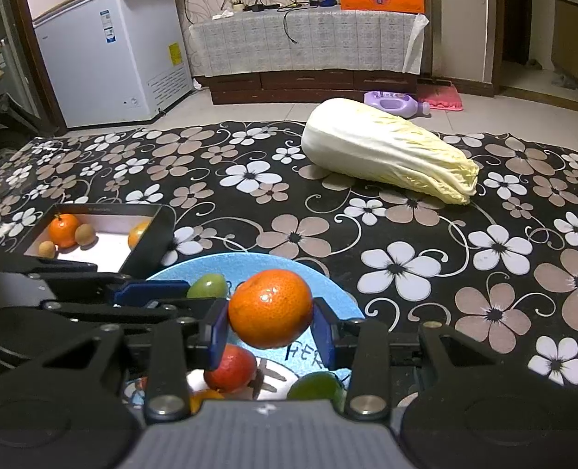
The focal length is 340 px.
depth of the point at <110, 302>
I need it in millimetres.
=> Its depth is about 188 mm.
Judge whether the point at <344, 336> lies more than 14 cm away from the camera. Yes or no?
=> no
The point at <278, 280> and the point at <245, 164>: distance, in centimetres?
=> Just about 34.0 cm.
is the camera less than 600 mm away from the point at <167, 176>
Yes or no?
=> yes
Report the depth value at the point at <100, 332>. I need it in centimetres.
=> Somewhere near 7.8 cm.
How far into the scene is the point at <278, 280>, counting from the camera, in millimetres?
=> Roughly 132 mm from the viewpoint.
